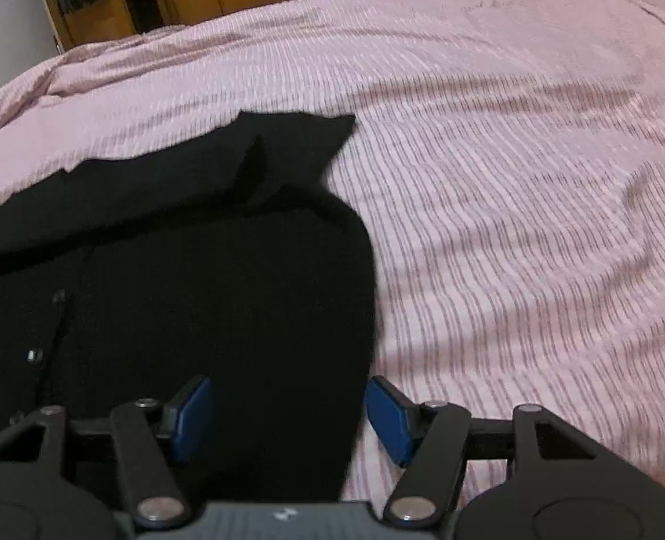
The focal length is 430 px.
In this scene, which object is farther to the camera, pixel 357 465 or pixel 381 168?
pixel 381 168

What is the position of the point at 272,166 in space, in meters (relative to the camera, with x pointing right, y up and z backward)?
(-0.049, 0.087, -0.351)

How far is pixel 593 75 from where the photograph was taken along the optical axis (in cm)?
43.0

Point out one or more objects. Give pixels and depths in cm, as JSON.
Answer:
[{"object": "garment", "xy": [177, 283], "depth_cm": 26.1}, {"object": "bedspread", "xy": [541, 212], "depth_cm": 26.4}]

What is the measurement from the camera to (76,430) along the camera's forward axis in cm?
7.8

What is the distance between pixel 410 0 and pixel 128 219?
1.055m

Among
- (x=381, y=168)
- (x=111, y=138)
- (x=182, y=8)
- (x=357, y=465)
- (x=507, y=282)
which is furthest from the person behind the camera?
(x=182, y=8)

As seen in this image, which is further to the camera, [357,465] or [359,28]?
[359,28]

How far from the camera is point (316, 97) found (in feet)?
1.498

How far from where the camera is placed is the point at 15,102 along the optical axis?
934 millimetres

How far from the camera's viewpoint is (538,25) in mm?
682

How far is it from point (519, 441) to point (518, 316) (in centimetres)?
13.9

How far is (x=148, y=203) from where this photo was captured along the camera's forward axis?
35.1 cm

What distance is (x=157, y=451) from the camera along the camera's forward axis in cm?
7.1

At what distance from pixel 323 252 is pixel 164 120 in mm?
393

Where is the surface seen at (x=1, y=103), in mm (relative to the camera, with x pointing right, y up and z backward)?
(-961, 512, -928)

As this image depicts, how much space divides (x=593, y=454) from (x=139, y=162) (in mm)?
479

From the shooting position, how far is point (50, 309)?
0.262 metres
